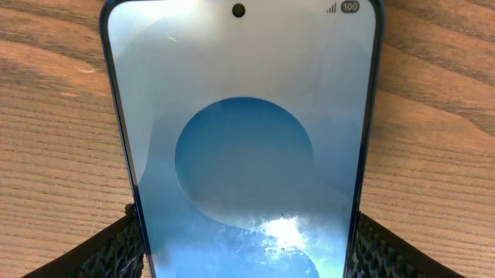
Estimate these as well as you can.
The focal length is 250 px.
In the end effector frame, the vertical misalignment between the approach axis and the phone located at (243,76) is 0.057 m up.
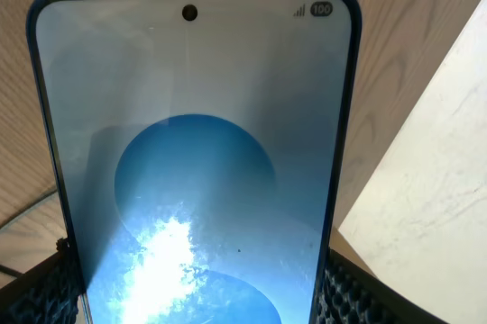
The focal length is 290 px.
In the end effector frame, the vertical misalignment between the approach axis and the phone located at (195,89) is 0.057 m up.
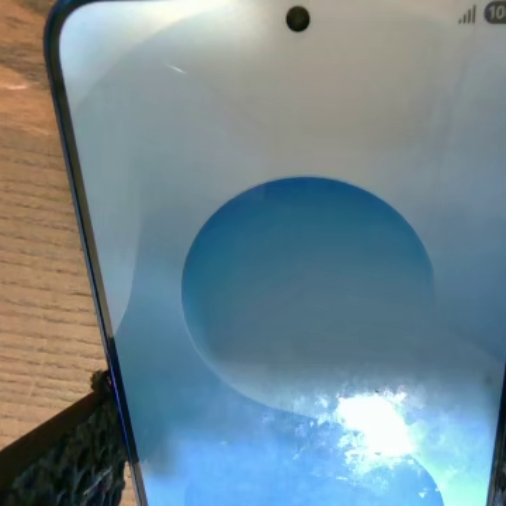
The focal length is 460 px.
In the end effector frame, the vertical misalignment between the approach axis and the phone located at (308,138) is 0.057 m up.
